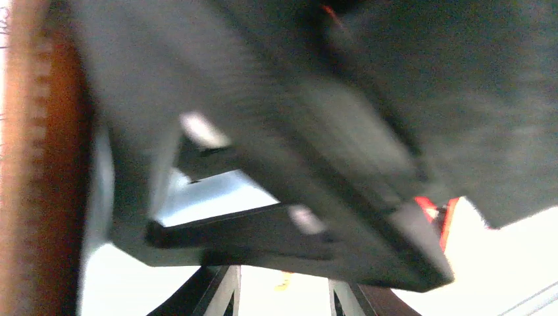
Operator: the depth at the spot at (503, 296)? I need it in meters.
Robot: Maybe 0.215 meters.
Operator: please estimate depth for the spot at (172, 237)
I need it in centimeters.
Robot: 7.6 centimeters, roughly.
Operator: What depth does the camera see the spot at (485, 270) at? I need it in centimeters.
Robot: Roughly 20.3 centimeters.
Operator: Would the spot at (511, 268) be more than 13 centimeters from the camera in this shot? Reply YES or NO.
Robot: YES
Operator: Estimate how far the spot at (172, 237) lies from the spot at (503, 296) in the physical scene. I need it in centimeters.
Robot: I get 25.7 centimeters.
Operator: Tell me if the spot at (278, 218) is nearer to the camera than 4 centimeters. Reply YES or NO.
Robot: NO
